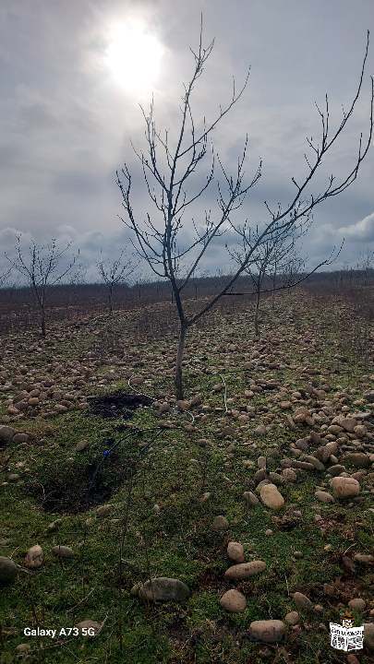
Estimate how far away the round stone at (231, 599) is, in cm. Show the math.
Endpoints: (220, 600), (246, 600)
True size ≈ 20.1 cm
Size in pixels = 246 − 220 = 26 px
Focal length ≈ 370 px
Depth = focal length × true size ÷ size in pixels = 370 × 20.1 ÷ 26 = 286.0 cm
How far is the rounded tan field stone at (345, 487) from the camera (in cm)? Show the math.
Endpoints: (330, 487), (360, 487)
True size ≈ 33.1 cm
Size in pixels = 360 − 330 = 30 px
Depth = focal length × true size ÷ size in pixels = 370 × 33.1 ÷ 30 = 408.2 cm
